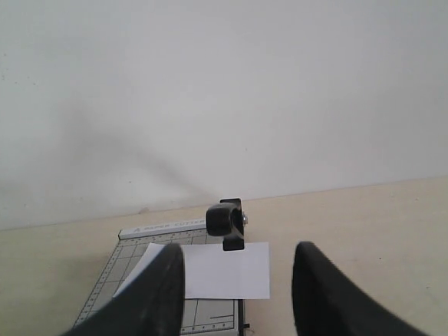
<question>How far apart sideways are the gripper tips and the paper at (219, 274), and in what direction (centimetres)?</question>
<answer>Left 2.2 centimetres.</answer>
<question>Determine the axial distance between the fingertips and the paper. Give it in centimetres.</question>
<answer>Around 28.0 centimetres.</answer>
